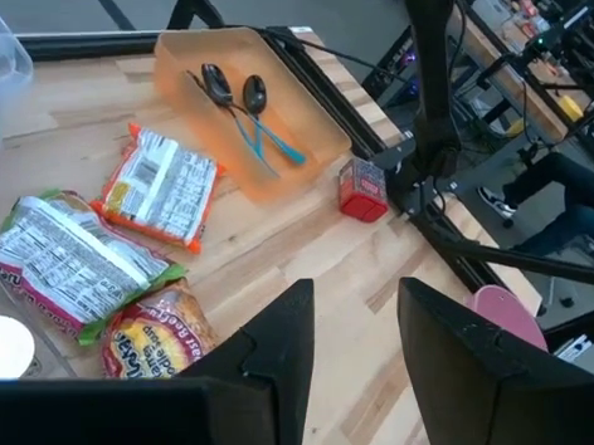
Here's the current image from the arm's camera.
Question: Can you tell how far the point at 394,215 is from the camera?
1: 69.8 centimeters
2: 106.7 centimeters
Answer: 1

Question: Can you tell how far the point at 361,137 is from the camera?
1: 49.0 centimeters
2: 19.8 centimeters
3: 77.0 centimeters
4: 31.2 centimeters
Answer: 3

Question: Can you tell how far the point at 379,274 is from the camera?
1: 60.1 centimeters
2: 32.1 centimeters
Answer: 1

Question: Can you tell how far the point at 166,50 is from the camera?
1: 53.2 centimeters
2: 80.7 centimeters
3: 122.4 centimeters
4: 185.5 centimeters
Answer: 1

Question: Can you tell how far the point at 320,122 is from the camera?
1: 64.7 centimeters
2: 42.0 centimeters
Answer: 1

